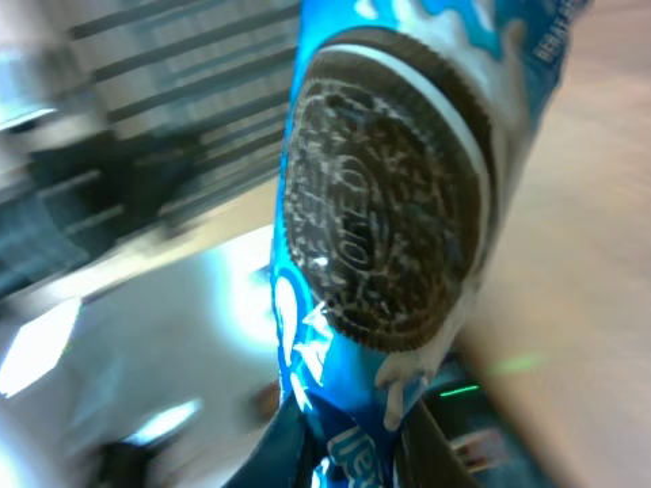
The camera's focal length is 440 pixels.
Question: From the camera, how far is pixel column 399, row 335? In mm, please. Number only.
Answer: 66

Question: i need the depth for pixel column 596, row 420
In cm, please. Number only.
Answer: 26.3

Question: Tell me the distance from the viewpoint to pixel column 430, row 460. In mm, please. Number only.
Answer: 60

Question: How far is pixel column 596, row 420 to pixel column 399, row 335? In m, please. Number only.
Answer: 0.270

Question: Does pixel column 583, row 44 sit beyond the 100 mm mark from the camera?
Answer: yes

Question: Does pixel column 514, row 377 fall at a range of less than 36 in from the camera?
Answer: yes

